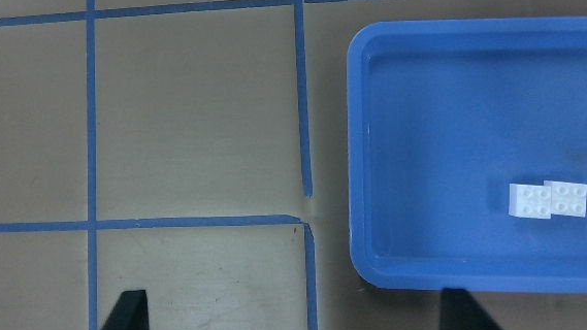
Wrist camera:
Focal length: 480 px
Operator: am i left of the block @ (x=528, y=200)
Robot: yes
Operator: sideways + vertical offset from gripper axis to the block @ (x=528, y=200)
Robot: 0.25 metres right, then 0.05 metres down
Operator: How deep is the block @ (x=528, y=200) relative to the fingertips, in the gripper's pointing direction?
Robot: 0.30 metres
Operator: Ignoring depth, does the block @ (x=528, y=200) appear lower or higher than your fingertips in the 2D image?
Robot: higher
